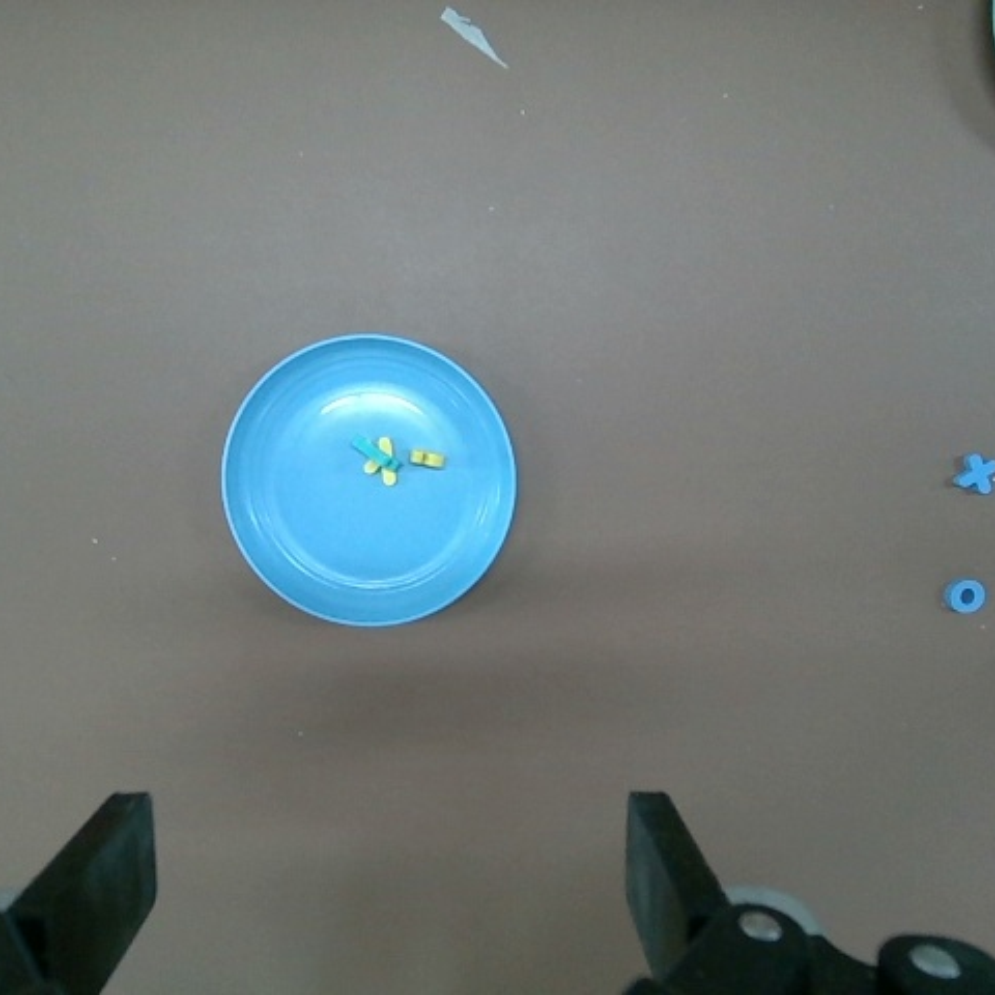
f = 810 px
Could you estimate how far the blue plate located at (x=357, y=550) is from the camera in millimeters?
Roughly 563 mm
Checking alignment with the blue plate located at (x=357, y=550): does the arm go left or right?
Left
